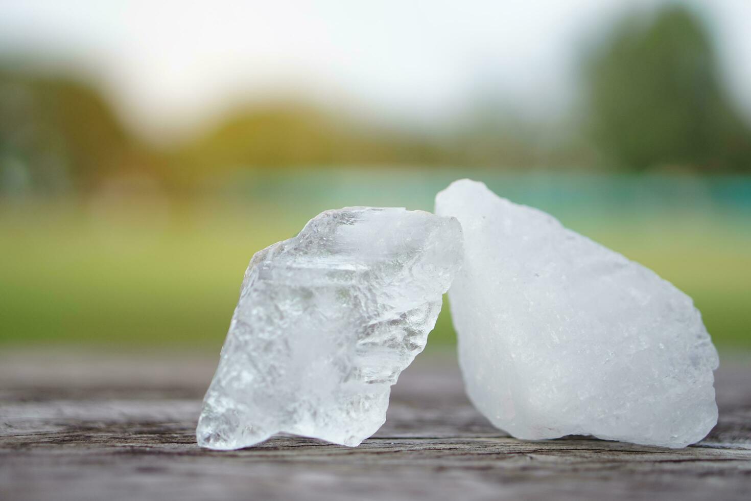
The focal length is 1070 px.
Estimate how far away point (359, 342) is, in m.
0.182
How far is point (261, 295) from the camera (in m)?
0.181
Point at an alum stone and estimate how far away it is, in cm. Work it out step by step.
Position in the image: (573, 331)
Opposite edges: (436, 211), (706, 434)
Span in pixels = √((706 - 436)² + (434 - 211)²) = 350 px
Real span ≈ 6.0 cm
Depth = focal length × real span / span in pixels = 1070 × 6.0 / 350 = 18.3 cm
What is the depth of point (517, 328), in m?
0.184
